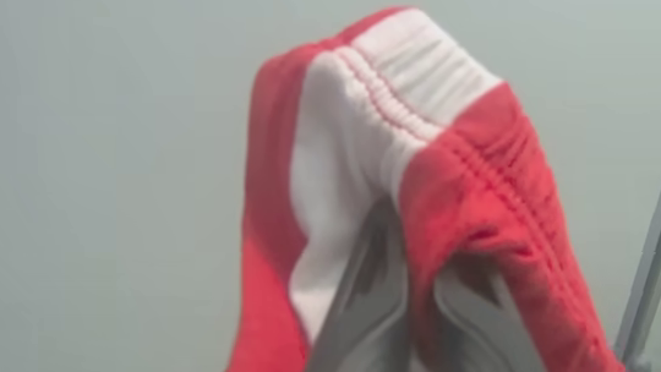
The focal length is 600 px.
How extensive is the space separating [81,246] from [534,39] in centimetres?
50.8

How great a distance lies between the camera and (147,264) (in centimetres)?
62.5

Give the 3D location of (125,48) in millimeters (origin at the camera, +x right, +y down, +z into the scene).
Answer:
(-177, -121, 544)

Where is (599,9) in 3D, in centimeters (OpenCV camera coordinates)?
(31.3, -20.6, 64.9)

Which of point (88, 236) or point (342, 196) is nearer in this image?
point (342, 196)

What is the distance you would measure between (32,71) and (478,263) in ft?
1.754

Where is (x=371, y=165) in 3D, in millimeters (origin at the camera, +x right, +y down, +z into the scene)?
(6, -3, 92)

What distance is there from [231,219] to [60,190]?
0.505 feet

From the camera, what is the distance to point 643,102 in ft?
2.348

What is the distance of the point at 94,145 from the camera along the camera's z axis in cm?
56.9

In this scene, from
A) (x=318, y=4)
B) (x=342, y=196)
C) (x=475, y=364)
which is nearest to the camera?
(x=475, y=364)

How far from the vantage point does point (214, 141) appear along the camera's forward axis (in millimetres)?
595

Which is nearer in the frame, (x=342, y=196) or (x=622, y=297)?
(x=342, y=196)

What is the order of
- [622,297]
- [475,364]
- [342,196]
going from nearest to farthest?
[475,364], [342,196], [622,297]

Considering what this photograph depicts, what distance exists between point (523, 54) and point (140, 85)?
1.306 ft

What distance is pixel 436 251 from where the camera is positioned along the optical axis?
0.266 ft

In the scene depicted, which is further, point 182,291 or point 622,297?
point 622,297

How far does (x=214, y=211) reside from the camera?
0.622 metres

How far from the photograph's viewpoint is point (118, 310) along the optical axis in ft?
2.080

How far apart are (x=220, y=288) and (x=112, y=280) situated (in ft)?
0.338

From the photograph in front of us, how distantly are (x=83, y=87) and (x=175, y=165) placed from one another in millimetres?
105

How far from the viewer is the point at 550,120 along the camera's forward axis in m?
0.687

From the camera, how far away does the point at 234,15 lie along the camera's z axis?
0.556m
